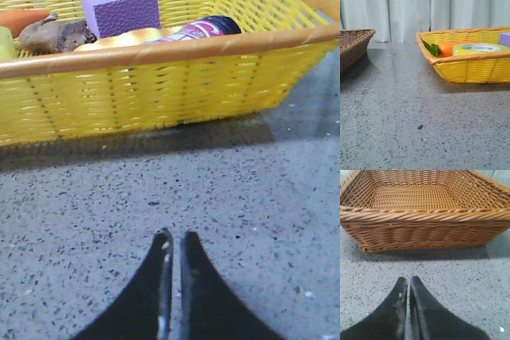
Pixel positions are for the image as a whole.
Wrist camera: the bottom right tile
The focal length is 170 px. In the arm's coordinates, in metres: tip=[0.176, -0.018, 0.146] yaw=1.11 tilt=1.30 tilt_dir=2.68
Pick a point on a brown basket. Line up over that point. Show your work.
Brown basket: at (418, 216)
Where the gripper would land: (404, 333)
Error right in the picture ≈ 0.010 m
Error up in the picture ≈ 0.084 m
Picture right, in the arm's axes = (cos(yaw), sin(yaw)) = (cos(1.11), sin(1.11)) = (0.445, 0.896)
Picture up, in the arm's axes = (-sin(yaw), cos(yaw)) = (-0.896, 0.445)
Move = error right × picture right + error up × picture up = 0.010 × (0.445, 0.896) + 0.084 × (-0.896, 0.445) = (-0.071, 0.046) m
Goal = tip + move = (0.176, -0.018) + (-0.071, 0.046) = (0.105, 0.028) m
Distance to move = √((-0.071)² + 0.046²) = 0.085 m
Lined up already (within 0.02 m)? 0.085 ≥ 0.02, so no
